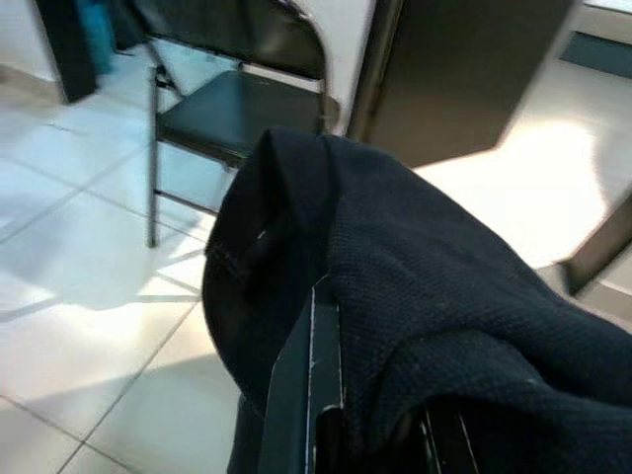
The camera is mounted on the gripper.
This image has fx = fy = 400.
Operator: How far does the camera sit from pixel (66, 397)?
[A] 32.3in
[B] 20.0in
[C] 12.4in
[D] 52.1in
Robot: [A] 32.3in
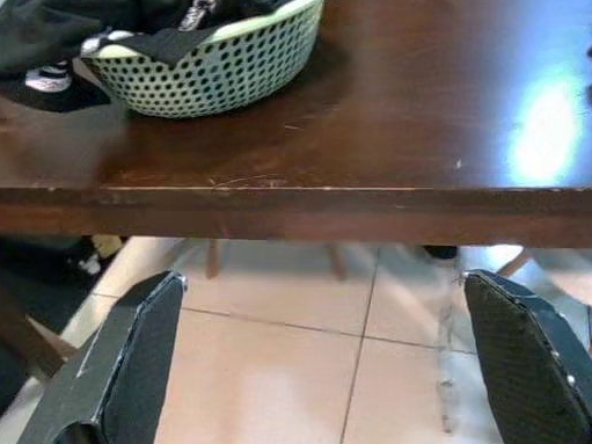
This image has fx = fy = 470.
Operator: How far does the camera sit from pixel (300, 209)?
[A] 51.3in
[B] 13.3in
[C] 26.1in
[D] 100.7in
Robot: [B] 13.3in
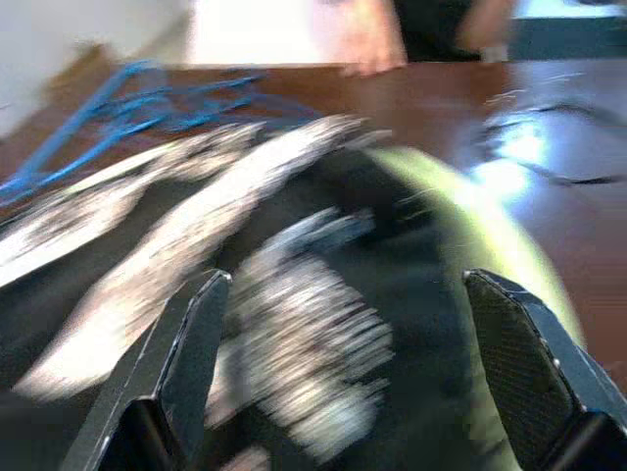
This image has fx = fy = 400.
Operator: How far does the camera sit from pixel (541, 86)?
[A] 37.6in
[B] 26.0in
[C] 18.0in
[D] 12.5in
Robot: [C] 18.0in
